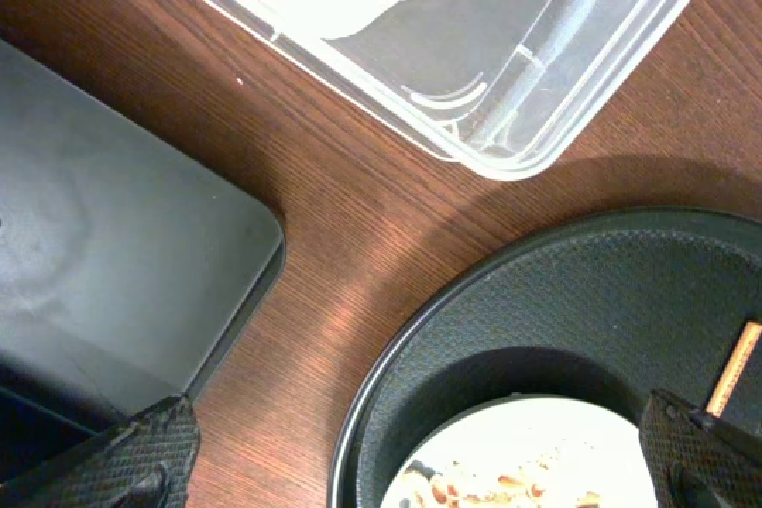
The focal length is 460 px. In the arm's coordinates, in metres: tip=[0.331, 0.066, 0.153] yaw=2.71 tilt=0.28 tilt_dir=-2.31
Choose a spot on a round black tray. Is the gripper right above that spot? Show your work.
Round black tray: pixel (599, 312)
Spot straight below the gripper: (395, 258)
Error right in the image ≈ 0.121 m
Error up in the image ≈ -0.033 m
Image right, in the arm's axes = (cos(yaw), sin(yaw)) = (cos(2.71), sin(2.71)) = (-0.908, 0.418)
Image up, in the arm's axes = (-sin(yaw), cos(yaw)) = (-0.418, -0.908)
Move = error right · image right + error up · image up = 0.121 · (-0.908, 0.418) + (-0.033) · (-0.418, -0.908) = (-0.096, 0.081) m
Goal = tip + move = (0.331, 0.066) + (-0.096, 0.081) = (0.235, 0.147) m
Length of the move = √((-0.096)² + 0.081²) = 0.126 m
Lined up (within 0.02 m)? 0.126 ≥ 0.02, so no
